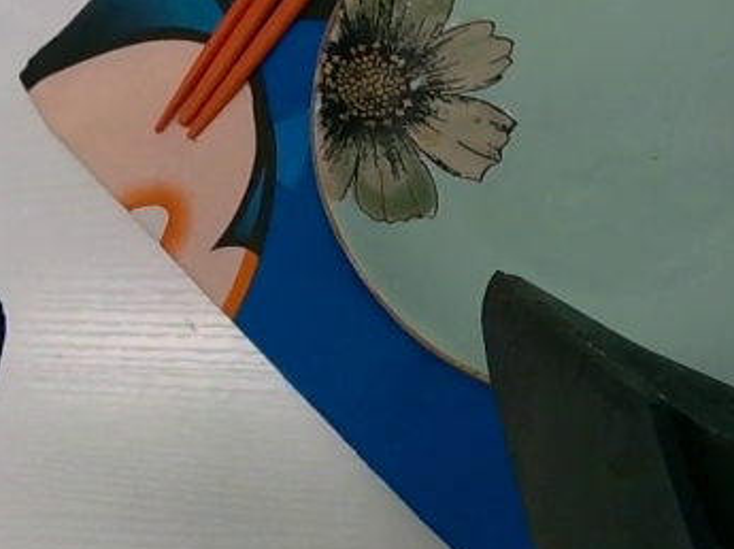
Query: Where along the depth axis is the green flowered plate near column 692, row 145, counting from the camera in centimeters?
Result: 28.2
Query: need distance pixel column 513, row 224 to the green flowered plate near column 692, row 145
(in centimeters)
Result: 6.2
Query: What is the distance between pixel column 277, row 420 and pixel column 147, row 545, measured point to point in centimeters?
Result: 6.8
Query: I want to know how far pixel column 249, row 392 is from pixel column 318, row 111. (in centimeters)
Result: 10.6
Query: Find the distance between pixel column 375, row 311 and pixel column 628, row 18. (in centimeters)
Result: 13.3
Query: What depth does the camera see pixel column 318, row 111 at in centimeters?
Result: 29.6
